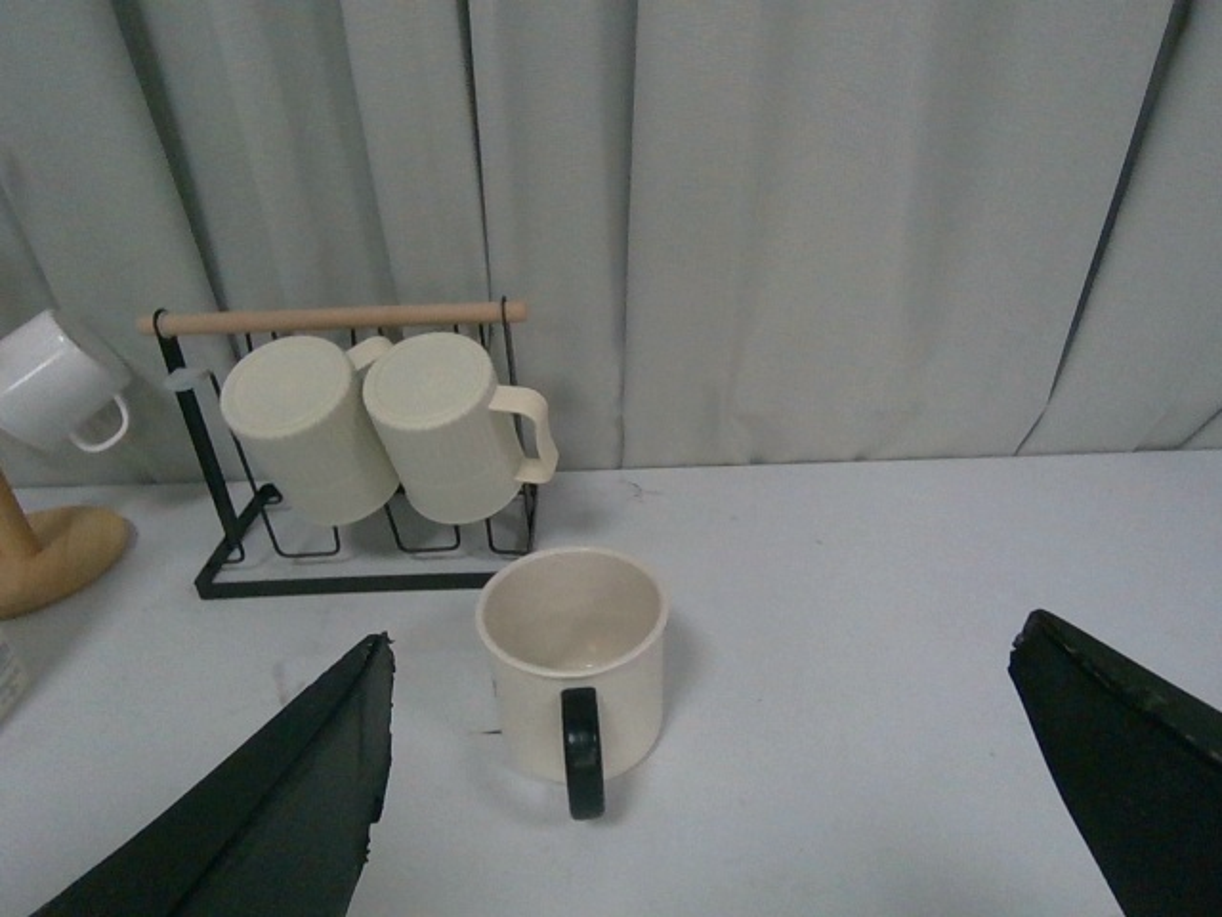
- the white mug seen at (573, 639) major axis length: 0.134 m
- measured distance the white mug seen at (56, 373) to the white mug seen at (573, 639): 0.369 m
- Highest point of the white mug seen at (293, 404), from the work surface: 0.172 m
